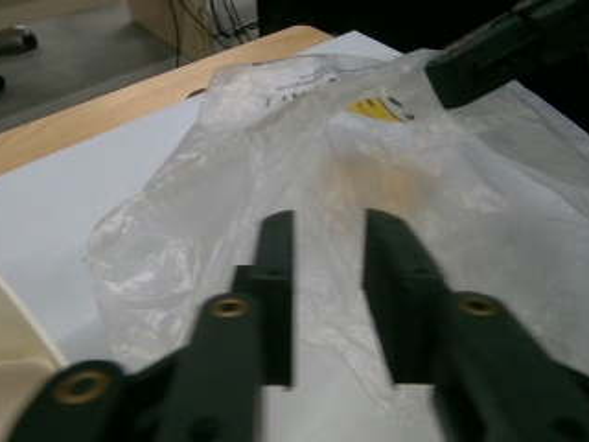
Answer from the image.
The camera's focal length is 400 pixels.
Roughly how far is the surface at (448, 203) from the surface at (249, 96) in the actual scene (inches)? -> approx 9.0in
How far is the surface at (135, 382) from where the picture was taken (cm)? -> 6.4cm from the camera.
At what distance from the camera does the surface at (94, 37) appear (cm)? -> I'd say 174.6cm.
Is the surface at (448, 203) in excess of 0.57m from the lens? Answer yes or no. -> no
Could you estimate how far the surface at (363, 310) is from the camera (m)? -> Somewhere near 0.281m.
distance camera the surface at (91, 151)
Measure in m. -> The depth is 0.372m.
